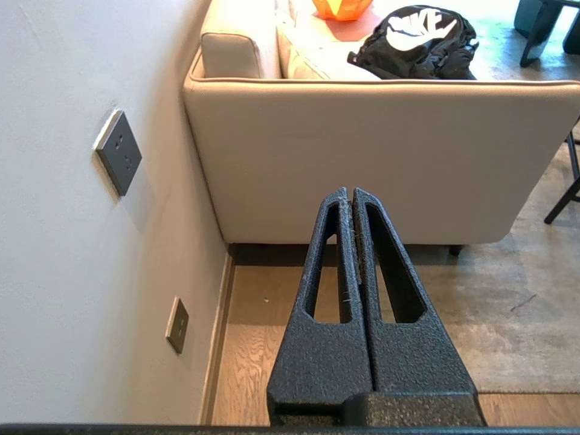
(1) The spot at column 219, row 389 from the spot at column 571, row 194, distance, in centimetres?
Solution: ~126.7 centimetres.
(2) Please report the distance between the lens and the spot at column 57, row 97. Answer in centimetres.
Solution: ~42.1 centimetres.
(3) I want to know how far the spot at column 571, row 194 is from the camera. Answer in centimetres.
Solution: ~125.6 centimetres.
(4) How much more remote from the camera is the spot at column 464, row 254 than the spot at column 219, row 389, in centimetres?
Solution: ~23.1 centimetres.
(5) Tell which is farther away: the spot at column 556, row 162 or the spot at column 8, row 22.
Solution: The spot at column 556, row 162.
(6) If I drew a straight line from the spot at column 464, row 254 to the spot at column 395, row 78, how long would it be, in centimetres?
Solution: ~61.8 centimetres.
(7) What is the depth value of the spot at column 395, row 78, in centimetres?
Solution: ~114.4 centimetres.
